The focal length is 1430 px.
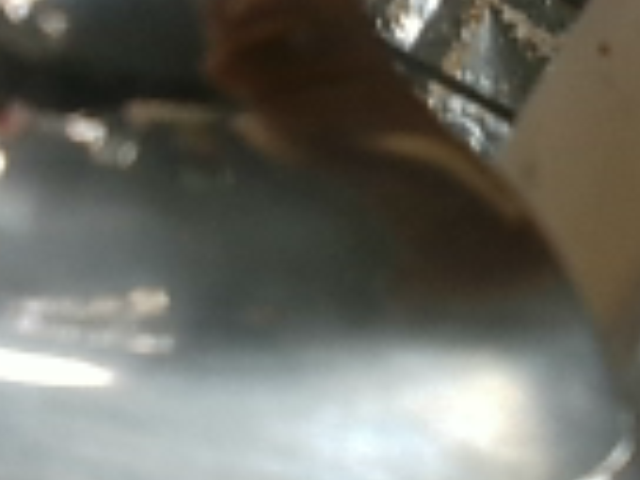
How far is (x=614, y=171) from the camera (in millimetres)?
88

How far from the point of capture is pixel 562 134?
0.311ft

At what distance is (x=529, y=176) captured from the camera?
97 mm

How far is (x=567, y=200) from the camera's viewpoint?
3.60 inches

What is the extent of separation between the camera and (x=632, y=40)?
0.298 ft
